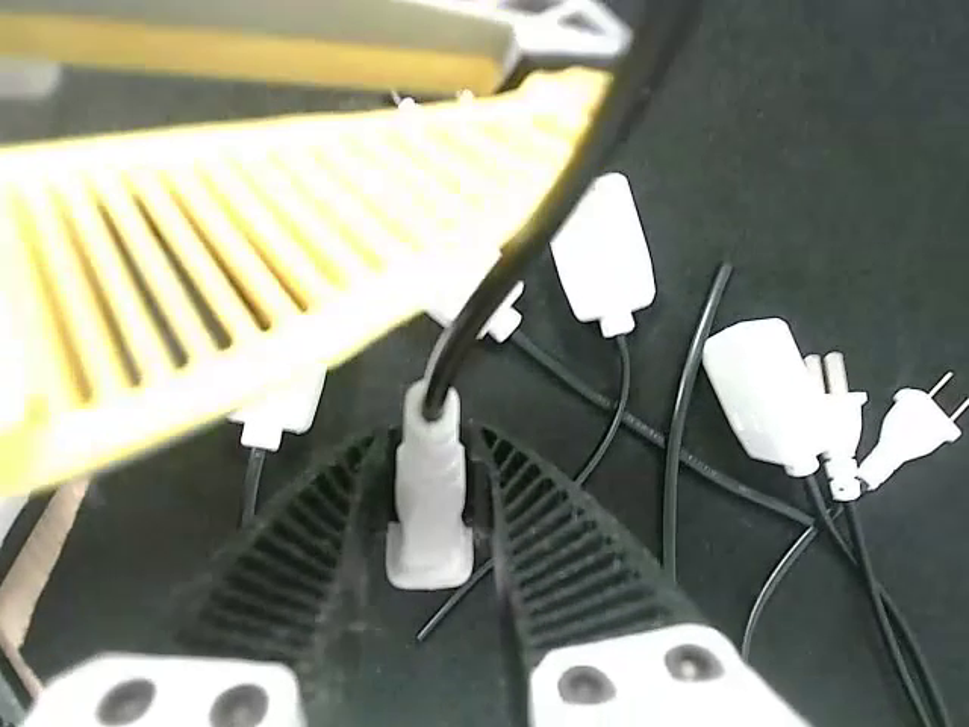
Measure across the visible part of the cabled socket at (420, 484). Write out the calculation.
True size ~ 1.3 cm
Opposite edges: (394, 484), (465, 484)
Apparent size = 465 - 394 = 71 px
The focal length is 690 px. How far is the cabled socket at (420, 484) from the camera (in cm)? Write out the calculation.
Distance from the camera = focal length * true size / apparent size = 690 * 1.3 / 71 = 12.6 cm
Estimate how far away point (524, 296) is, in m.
0.257
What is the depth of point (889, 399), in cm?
26.8
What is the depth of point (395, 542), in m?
0.128
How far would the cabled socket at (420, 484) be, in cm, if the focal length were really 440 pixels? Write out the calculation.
Distance from the camera = focal length * true size / apparent size = 440 * 1.3 / 71 = 8.1 cm
